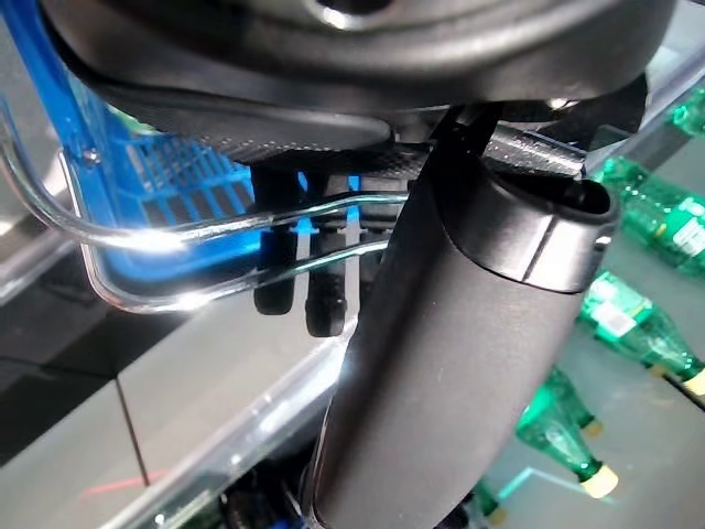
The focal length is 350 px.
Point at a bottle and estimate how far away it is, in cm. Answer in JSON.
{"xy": [630, 324], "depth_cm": 37.1}
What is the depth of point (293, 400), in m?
0.392
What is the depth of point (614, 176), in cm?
43.0
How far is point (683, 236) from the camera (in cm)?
39.2
